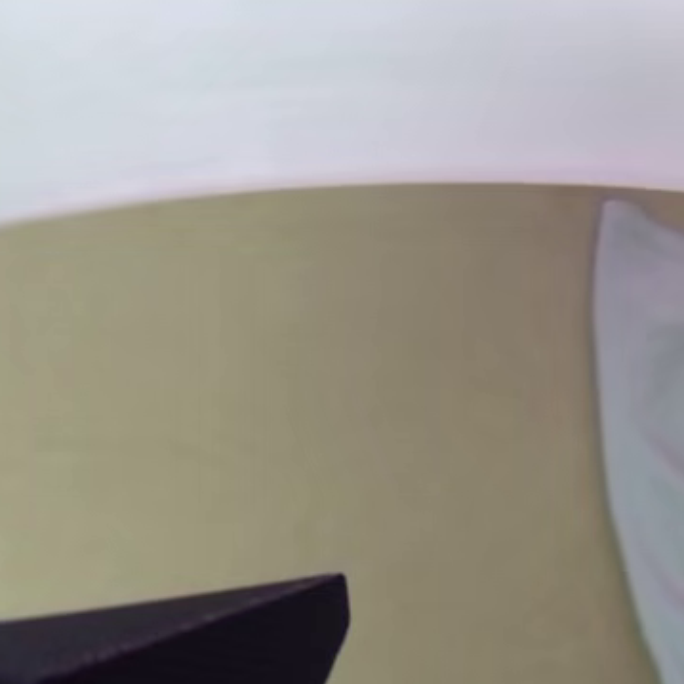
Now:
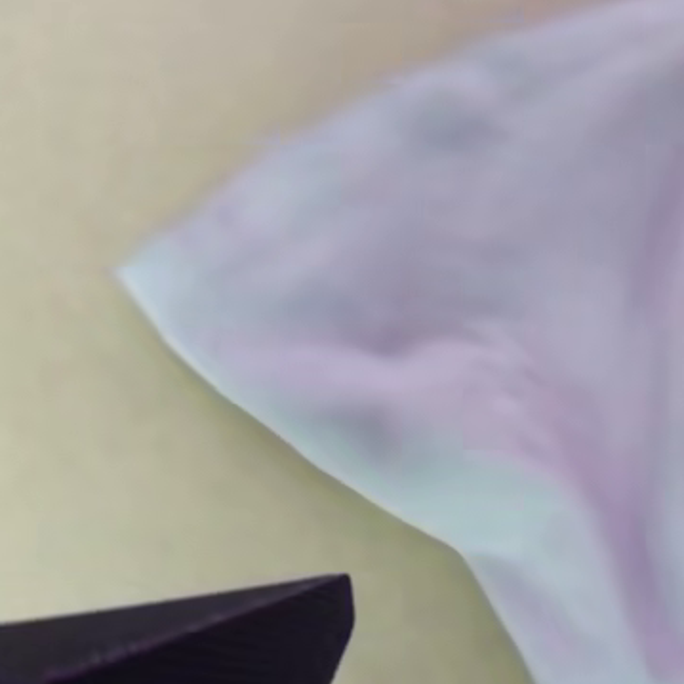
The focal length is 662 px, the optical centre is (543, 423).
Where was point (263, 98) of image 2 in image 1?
hidden
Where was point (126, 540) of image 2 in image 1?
out of view
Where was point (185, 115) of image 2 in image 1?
hidden
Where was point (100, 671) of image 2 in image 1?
on the gripper
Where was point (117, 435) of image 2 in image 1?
out of view
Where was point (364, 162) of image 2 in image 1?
[414, 683]
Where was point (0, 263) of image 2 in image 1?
out of view
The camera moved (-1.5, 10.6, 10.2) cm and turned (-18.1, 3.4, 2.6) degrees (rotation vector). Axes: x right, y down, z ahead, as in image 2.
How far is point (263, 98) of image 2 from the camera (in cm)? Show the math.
In image 1: hidden, so can't triangulate
Depth ~ 17.2 cm
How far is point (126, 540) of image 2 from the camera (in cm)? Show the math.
In image 1: out of view, so can't triangulate
Depth ~ 14.9 cm
